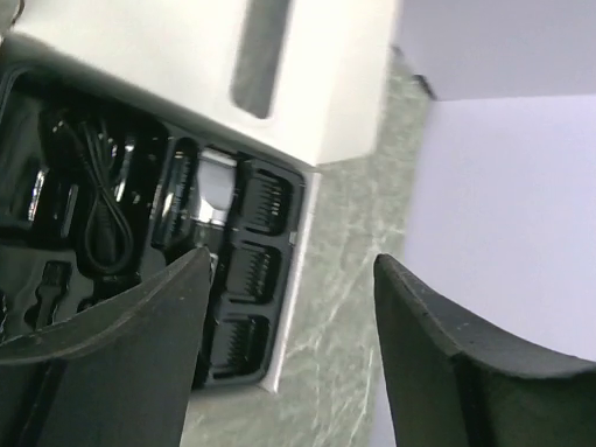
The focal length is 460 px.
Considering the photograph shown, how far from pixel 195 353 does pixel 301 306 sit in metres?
0.40

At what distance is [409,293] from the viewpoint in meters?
0.11

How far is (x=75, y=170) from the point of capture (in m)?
0.28

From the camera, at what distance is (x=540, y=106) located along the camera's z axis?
64.5 centimetres

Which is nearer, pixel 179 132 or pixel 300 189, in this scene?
pixel 179 132

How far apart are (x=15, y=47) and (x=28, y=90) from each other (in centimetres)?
2.4

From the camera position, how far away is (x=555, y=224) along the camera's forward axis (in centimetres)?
61.2

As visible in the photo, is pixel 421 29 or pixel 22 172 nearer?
pixel 22 172

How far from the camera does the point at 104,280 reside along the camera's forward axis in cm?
29.0

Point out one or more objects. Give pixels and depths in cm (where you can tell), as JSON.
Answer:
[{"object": "coiled black cable", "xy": [102, 211]}, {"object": "silver-headed clipper", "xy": [216, 184], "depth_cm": 35.5}]

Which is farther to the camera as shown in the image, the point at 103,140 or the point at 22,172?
the point at 103,140

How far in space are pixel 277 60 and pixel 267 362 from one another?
261 mm

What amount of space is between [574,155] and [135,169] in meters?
0.57

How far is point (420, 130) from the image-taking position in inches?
27.82

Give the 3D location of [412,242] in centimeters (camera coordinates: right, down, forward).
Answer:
(18.3, 3.0, 72.7)

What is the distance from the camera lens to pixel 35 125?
0.26 metres

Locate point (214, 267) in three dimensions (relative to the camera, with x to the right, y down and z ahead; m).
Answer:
(-0.065, 0.034, 0.359)

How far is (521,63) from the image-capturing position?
57.9 centimetres
